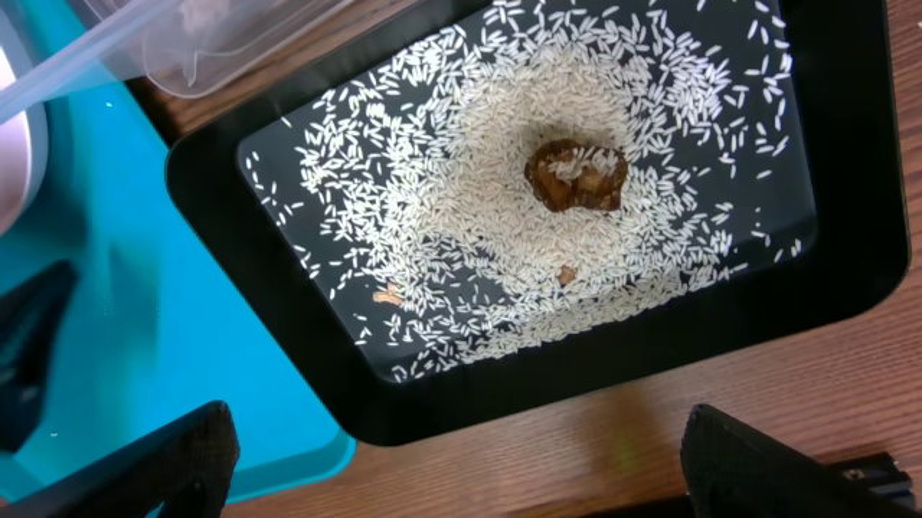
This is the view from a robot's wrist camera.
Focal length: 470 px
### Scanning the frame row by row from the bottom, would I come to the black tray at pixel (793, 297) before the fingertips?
no

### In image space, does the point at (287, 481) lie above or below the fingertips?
below

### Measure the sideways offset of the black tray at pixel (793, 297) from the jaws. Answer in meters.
0.160 meters right

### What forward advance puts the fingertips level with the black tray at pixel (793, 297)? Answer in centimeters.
12.3 centimeters

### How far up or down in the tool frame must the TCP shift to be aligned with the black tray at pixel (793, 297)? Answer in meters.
0.039 meters down

